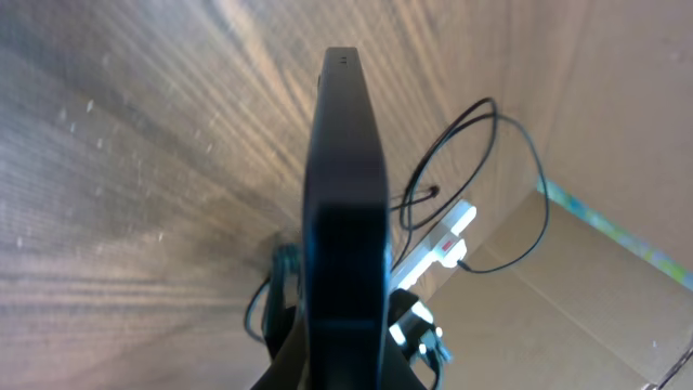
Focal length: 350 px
Q1. Is the separation between pixel (266,61) and the camera under 10cm? True or false?
A1. false

Q2. Estimate the camera's range to pixel (264,195). I need it in cm. Round it.
A2. 27cm

Q3. Now determine: pixel (35,226) or pixel (114,339), which is farther from the camera?
A3. pixel (114,339)

Q4. Quick check: how far is pixel (35,226) from pixel (266,61) in cm? Round it.
A4. 15cm

